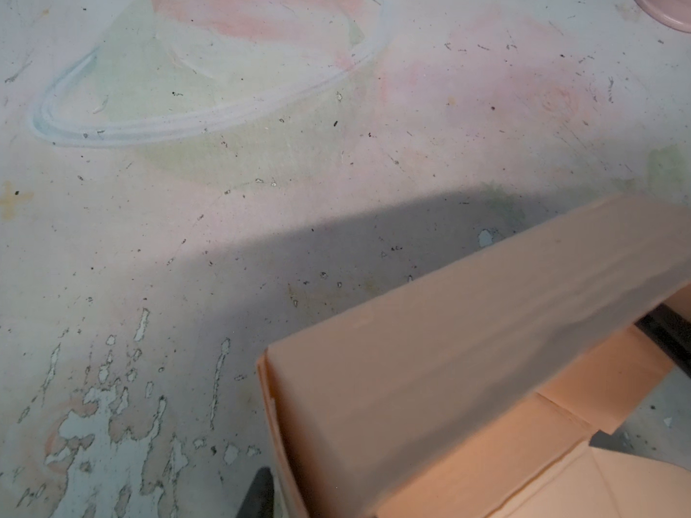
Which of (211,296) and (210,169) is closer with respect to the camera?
(211,296)

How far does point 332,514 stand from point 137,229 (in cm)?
18.0

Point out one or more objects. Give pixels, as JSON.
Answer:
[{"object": "end wall", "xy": [452, 358]}]

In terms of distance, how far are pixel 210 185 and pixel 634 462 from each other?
0.271 m

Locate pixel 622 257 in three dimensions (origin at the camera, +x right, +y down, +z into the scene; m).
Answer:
(0.085, 0.001, 0.115)

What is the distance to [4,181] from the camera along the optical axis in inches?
6.83

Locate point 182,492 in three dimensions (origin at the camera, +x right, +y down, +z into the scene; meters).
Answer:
(-0.077, 0.103, 0.137)

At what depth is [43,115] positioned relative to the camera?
195mm

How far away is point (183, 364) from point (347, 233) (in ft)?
0.391

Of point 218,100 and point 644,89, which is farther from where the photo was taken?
point 644,89

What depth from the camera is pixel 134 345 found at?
0.513 ft

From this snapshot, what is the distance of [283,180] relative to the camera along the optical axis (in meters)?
0.215

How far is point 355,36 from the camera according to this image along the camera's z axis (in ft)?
0.923

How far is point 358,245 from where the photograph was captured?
0.684 ft

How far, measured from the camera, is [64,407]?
5.44 inches

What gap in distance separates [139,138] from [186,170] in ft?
0.127

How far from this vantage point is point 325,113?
0.800ft

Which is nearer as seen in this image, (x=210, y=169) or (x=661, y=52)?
(x=210, y=169)
